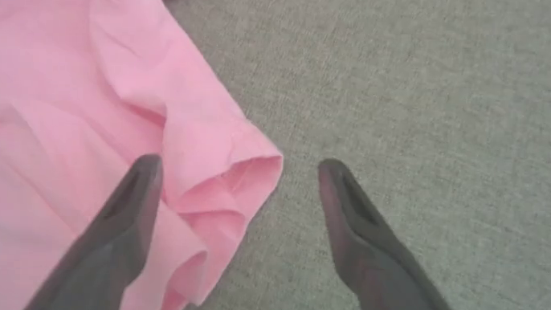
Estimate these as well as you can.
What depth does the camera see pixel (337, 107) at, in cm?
16.1 centimeters.
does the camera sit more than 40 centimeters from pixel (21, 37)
Nope.
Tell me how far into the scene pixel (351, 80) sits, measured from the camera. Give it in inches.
6.6 inches.
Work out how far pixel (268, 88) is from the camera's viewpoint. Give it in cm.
16.4 centimeters.
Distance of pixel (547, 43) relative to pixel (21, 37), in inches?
9.0 inches.
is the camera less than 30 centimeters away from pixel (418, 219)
Yep.
